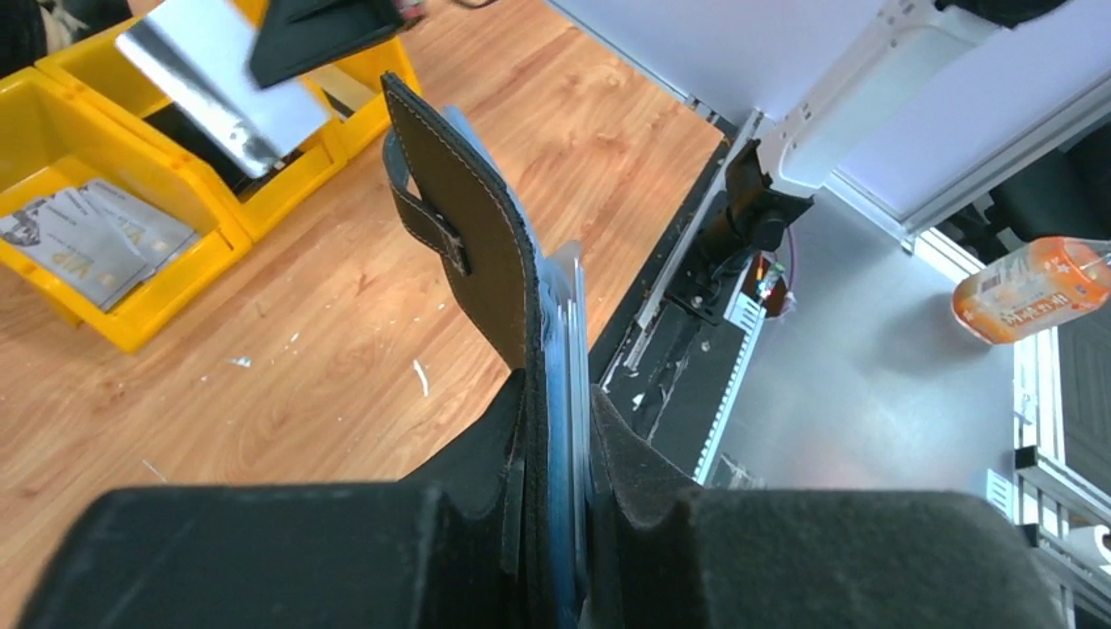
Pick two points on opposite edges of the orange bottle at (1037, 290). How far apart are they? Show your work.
True size ≈ 10.9 cm
Endpoints: (1021, 249), (1051, 327)
Apparent size = √((1051 − 1021)² + (327 − 249)²) = 84 px
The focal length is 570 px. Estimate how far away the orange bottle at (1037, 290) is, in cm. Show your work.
Depth = focal length × true size / apparent size = 570 × 10.9 / 84 = 74.0 cm
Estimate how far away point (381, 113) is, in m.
0.54
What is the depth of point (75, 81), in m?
0.40
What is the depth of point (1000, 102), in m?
0.69
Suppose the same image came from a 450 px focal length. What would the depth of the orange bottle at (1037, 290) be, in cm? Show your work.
Depth = focal length × true size / apparent size = 450 × 10.9 / 84 = 58.4 cm
